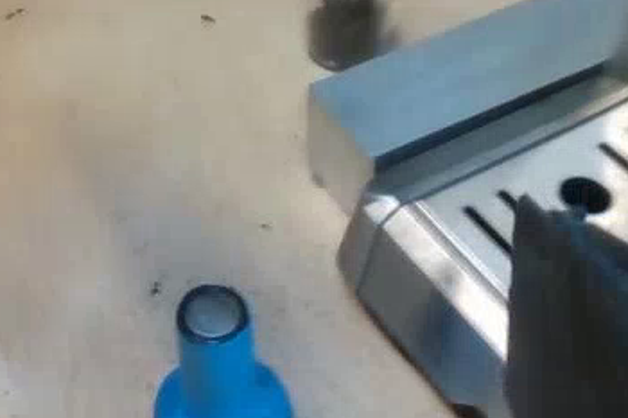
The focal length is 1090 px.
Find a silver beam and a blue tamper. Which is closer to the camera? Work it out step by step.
Silver beam: at (467, 72), depth ≈ 46.2 cm
Blue tamper: at (219, 395), depth ≈ 36.6 cm
Compare the depths: 36.6 < 46.2
Closer to the camera: blue tamper
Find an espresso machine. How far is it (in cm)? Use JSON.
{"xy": [467, 278], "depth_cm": 37.5}
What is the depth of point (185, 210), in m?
0.484
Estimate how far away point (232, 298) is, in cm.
36.1
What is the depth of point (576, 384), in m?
0.093
